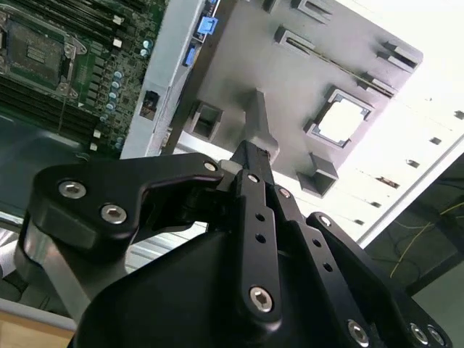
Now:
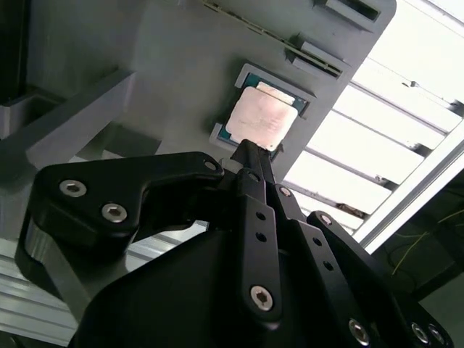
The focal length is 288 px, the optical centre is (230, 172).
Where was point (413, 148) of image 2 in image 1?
[430, 140]
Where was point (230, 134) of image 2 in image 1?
[319, 130]
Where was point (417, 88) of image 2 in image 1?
[433, 102]
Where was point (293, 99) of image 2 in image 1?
[361, 109]
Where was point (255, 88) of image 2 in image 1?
[340, 102]
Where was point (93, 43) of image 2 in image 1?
[243, 76]
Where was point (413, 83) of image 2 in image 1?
[431, 99]
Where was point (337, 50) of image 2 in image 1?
[388, 81]
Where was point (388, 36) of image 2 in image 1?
[418, 72]
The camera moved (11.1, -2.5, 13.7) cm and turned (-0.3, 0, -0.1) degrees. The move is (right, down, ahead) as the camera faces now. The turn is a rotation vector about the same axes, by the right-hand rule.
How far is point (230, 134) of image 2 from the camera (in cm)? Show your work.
In image 1: (319, 130)
Lens distortion: small
With the camera's turn undone = (319, 130) rotated by (0.3, 0, 0.1) degrees = (319, 129)
Shift in x = 319 - 230 = 89 px
Pixels from centre = 319 - 230 = 89 px
Depth = (focal length · move right - pixels from centre · move ahead) / shift = (288 · 11.1 - 89 · 13.7) / 89 = (3196.8 - 1219.3) / 89 = 1977.5 / 89 = 22.2 cm
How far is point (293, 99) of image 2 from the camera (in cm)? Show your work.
In image 1: (361, 109)
Lens distortion: small
With the camera's turn undone = (361, 109) rotated by (0.3, 0, 0.1) degrees = (361, 108)
Shift in x = 361 - 293 = 68 px
Pixels from centre = 361 - 230 = 131 px
Depth = (focal length · move right - pixels from centre · move ahead) / shift = (288 · 11.1 - 131 · 13.7) / 68 = (3196.8 - 1794.7) / 68 = 1402.1 / 68 = 20.6 cm
